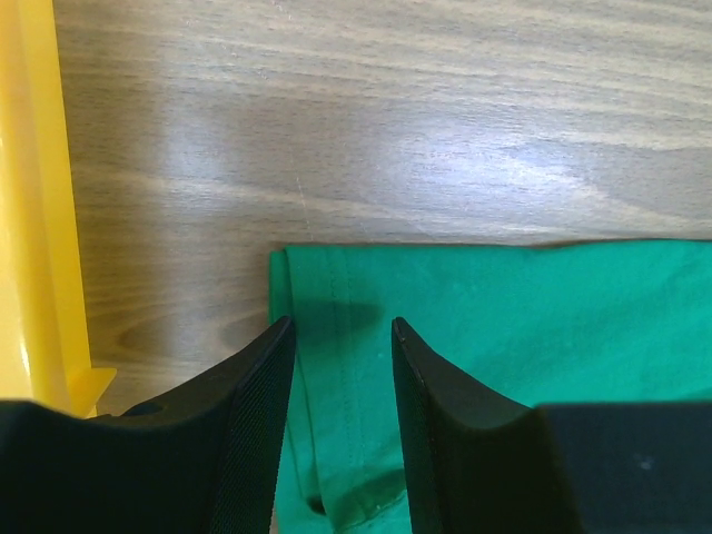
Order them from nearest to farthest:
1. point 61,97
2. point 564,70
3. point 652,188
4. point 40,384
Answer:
point 40,384, point 61,97, point 564,70, point 652,188

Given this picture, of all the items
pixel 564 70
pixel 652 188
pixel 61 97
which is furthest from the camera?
pixel 652 188

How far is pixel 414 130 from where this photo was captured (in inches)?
6.24

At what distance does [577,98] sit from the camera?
0.551 ft

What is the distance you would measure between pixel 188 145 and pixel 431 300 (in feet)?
0.34

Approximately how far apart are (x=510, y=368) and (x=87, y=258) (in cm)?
16.8

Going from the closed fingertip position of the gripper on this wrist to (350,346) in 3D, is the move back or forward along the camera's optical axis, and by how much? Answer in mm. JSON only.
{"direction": "forward", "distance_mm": 21}

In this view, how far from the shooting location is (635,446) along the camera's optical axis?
3.2 centimetres

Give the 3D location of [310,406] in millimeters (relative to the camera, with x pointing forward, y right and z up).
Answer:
(172, -19, -53)

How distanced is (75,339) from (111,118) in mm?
72

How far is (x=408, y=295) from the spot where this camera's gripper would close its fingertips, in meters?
0.03

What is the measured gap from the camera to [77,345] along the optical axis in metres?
0.14

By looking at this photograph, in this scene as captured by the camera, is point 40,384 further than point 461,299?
No

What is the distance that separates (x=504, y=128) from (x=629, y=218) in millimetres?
72

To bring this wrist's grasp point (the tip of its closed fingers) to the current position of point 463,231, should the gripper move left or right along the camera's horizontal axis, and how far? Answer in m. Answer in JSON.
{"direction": "right", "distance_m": 0.047}

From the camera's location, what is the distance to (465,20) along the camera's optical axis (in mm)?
152

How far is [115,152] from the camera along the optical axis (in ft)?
0.46

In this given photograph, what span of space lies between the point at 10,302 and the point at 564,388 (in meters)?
0.20

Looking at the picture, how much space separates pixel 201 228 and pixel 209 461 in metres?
0.10

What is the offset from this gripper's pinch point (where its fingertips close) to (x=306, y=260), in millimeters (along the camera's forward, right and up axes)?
(10, -14, 21)

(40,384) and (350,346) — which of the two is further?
(350,346)

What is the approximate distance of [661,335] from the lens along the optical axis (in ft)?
0.65

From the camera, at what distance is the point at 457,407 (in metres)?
0.07

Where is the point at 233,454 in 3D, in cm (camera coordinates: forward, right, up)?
(7.6, -2.2, -3.2)

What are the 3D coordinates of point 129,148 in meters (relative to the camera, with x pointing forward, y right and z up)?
(0.142, -0.075, 0.041)

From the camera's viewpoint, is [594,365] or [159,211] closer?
[159,211]

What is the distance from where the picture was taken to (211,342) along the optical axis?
16.4cm
